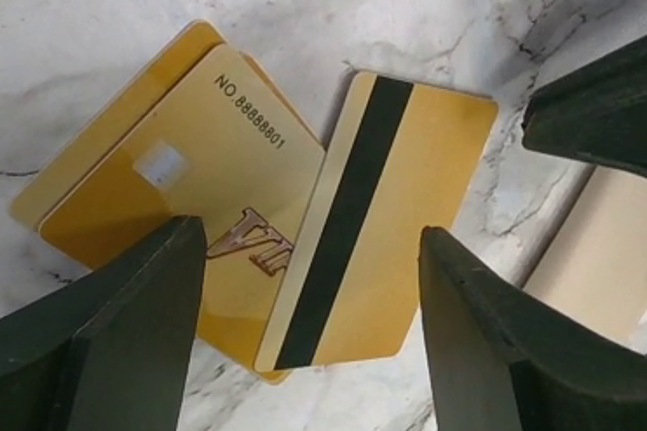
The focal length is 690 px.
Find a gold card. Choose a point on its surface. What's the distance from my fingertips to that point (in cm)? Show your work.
Where the fingertips would meet: pixel (304, 243), depth ≈ 14.9 cm
Gold card: pixel (408, 140), depth ≈ 18.1 cm
Ahead = object depth - fingertip depth = 18.1 - 14.9 = 3.2 cm
Right of the fingertips ≈ 2.6 cm
Down from the fingertips ≈ -2.3 cm
Total distance = √(ahead² + right² + down²) = √(3.2² + 2.6² + (-2.3)²) = 4.7 cm
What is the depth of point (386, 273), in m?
0.197
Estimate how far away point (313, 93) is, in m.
0.160
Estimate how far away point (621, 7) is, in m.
0.211
